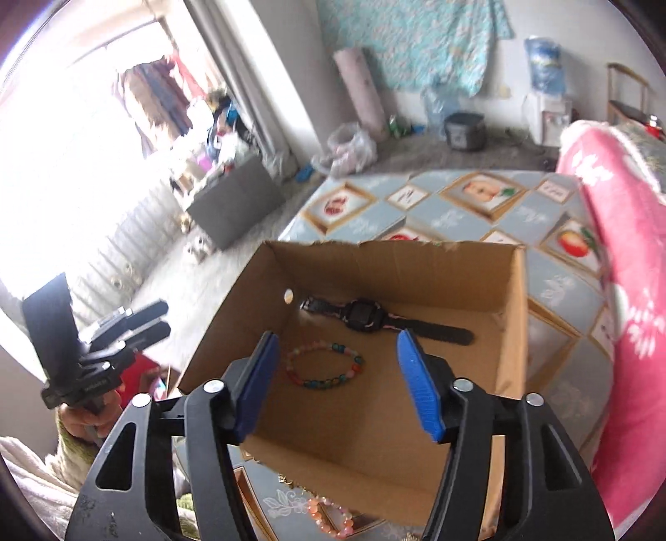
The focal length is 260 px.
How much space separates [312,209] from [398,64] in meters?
1.649

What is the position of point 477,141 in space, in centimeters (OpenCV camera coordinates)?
(83.5, -80.3, 124.5)

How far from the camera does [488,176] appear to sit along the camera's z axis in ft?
1.358

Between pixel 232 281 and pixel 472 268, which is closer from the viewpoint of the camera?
pixel 472 268

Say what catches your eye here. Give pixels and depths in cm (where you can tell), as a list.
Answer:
- black wristwatch [366,314]: 30.8 cm
- pink bedspread [615,258]
- multicoloured bead bracelet [326,365]
- open cardboard box [512,333]

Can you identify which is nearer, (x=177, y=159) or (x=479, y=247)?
(x=479, y=247)

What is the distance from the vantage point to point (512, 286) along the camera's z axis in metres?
0.205

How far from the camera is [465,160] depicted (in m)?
1.271

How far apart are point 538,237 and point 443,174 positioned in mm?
241

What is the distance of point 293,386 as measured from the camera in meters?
0.291

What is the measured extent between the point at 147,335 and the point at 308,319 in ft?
0.726

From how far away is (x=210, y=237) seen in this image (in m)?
1.440

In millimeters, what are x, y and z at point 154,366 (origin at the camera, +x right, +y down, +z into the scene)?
(-985, 488, 1025)

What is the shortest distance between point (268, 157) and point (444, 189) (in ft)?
5.349

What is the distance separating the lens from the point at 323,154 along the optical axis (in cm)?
165.6

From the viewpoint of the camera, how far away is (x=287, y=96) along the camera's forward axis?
1369 millimetres

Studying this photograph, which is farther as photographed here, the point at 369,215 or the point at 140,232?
the point at 140,232

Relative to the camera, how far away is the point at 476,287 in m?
0.240
